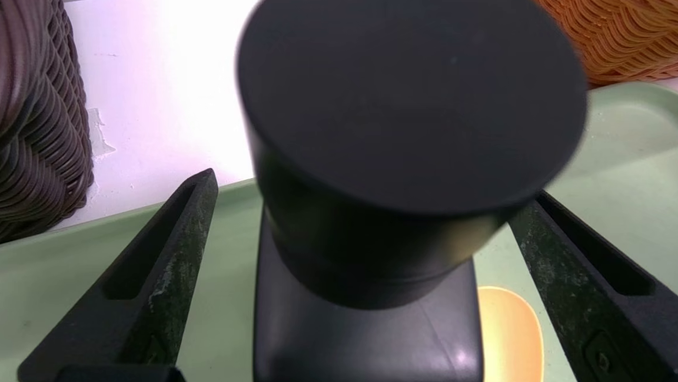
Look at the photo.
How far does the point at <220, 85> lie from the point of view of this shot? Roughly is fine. Looks like 21 centimeters.
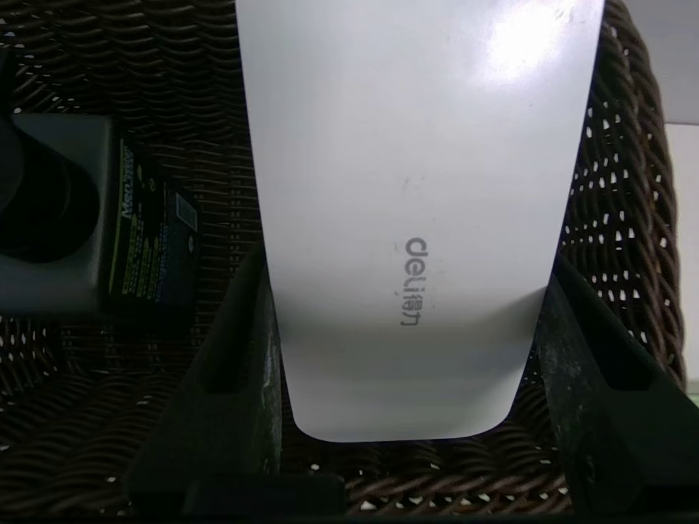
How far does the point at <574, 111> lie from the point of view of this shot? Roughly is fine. Looks like 9 centimeters.
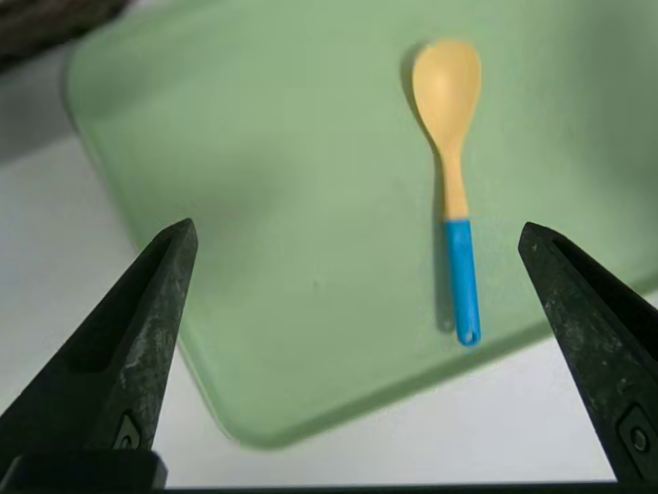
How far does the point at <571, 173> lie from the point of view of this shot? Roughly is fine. Looks like 28 centimeters.
